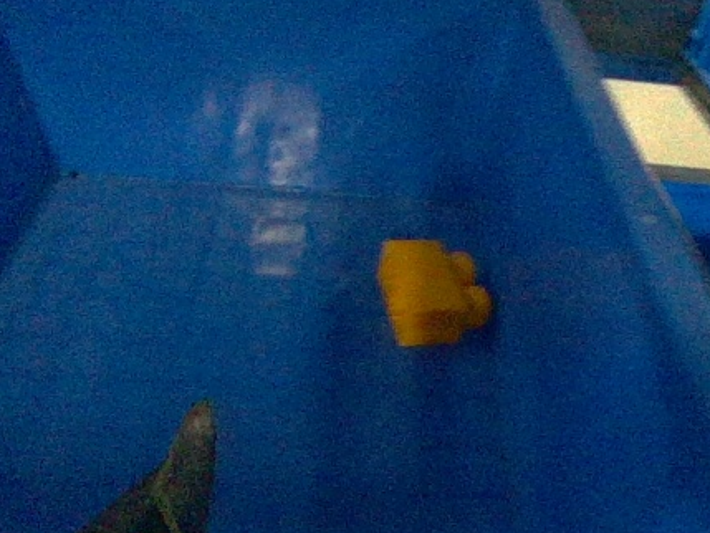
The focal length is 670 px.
measured depth of the orange-yellow block at <434, 297>: 39.8 cm
the blue bin at <111, 201> left/right of gripper: left
the blue bin at <111, 201> forward separation from fingertips along the gripper's pointing direction: 37.4 cm
